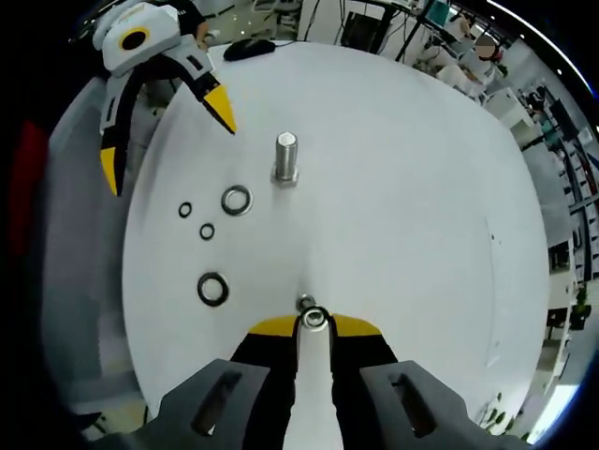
Question: gripper aperture needed for the small washer near column 236, row 189? Round it.
Answer: 3 centimetres

Question: What distance is the large bolt near column 284, row 175 from the camera at? Round it.
Answer: 20 centimetres

Question: How long would a straight line from the large bolt near column 284, row 175 to the small washer near column 236, row 189 be? Round it.
Answer: 6 centimetres

